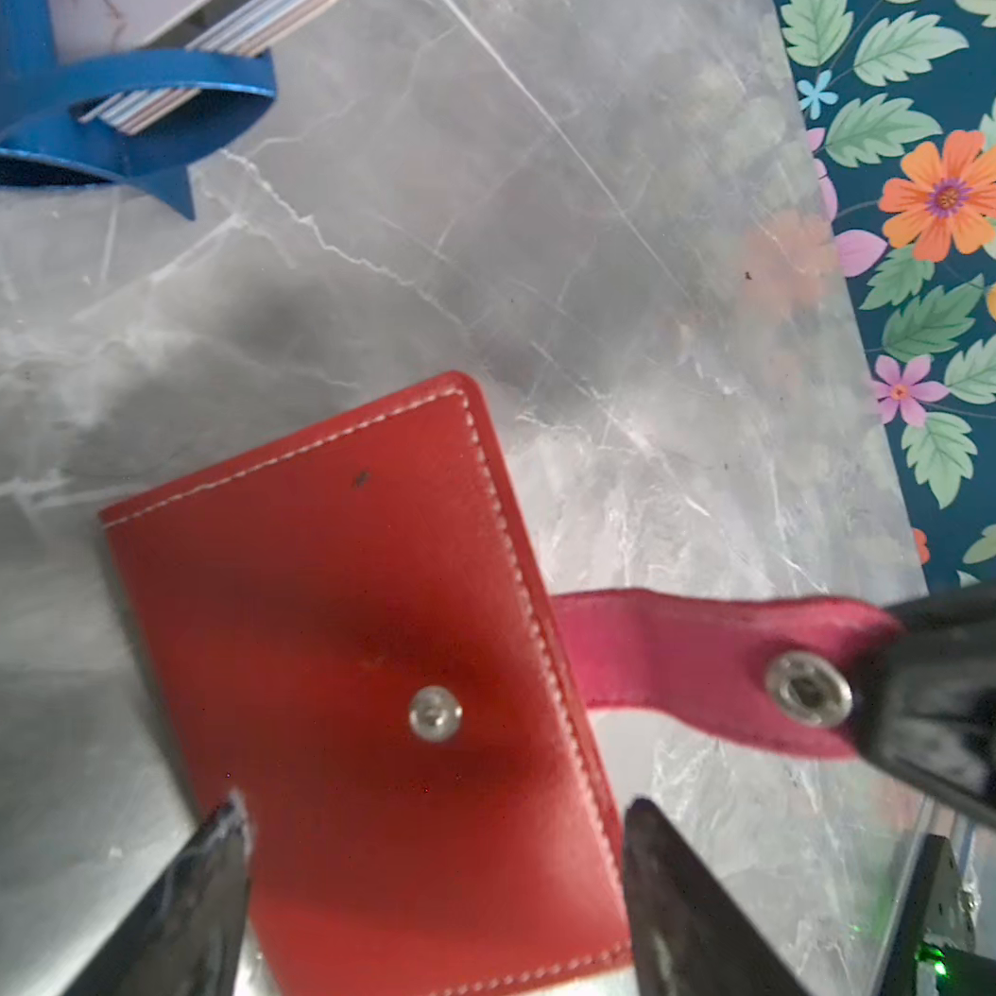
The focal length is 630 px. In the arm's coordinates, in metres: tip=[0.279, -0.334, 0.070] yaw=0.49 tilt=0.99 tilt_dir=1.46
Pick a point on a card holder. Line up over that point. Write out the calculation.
Card holder: pixel (375, 648)
Spot straight below the gripper: (365, 806)
Error right in the image ≈ -0.006 m
Error up in the image ≈ 0.025 m
Image right, in the arm's axes = (cos(yaw), sin(yaw)) = (cos(0.49), sin(0.49)) = (0.882, 0.471)
Image up, in the arm's axes = (-sin(yaw), cos(yaw)) = (-0.471, 0.882)
Move = error right · image right + error up · image up = -0.006 · (0.882, 0.471) + 0.025 · (-0.471, 0.882) = (-0.017, 0.019) m
New position = tip + move = (0.279, -0.334) + (-0.017, 0.019) = (0.262, -0.315) m
Length of the move = √((-0.017)² + 0.019²) = 0.025 m
Lined up already (within 0.02 m)? 0.025 ≥ 0.02, so no
